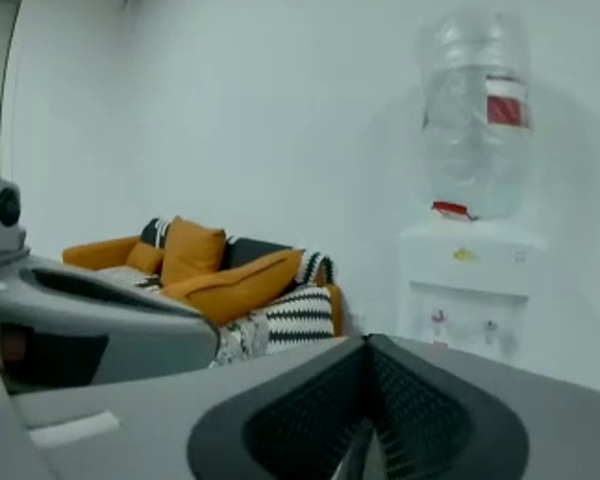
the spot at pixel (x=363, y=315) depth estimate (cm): 104.4
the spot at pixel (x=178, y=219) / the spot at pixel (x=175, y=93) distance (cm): 83.1
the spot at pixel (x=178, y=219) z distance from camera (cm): 164.0
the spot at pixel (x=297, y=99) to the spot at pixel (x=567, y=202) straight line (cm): 102.2
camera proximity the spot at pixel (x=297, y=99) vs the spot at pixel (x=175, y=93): spot at pixel (x=297, y=99)
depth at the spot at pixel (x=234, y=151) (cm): 135.8
